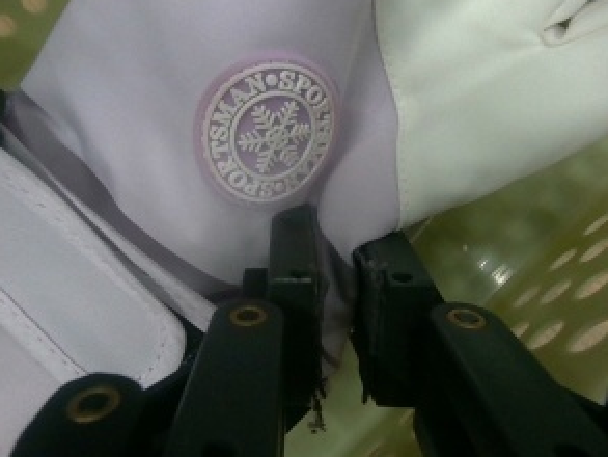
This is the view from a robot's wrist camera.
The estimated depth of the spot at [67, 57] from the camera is 0.08 metres.
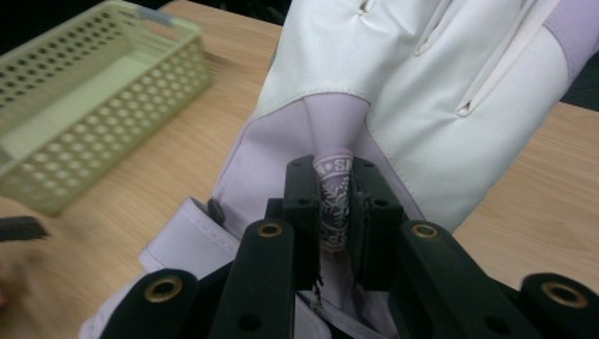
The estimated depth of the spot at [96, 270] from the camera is 0.30 metres.
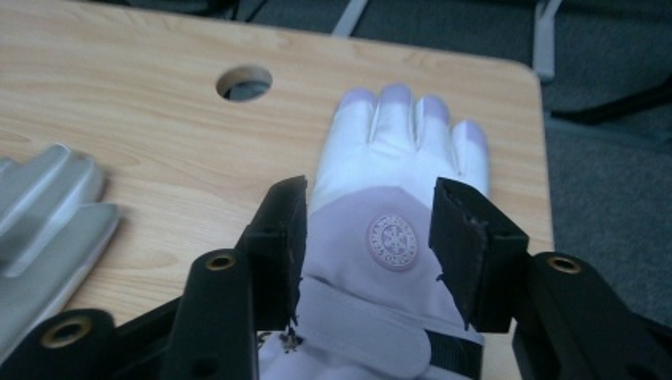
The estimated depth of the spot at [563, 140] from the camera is 1.04 metres.
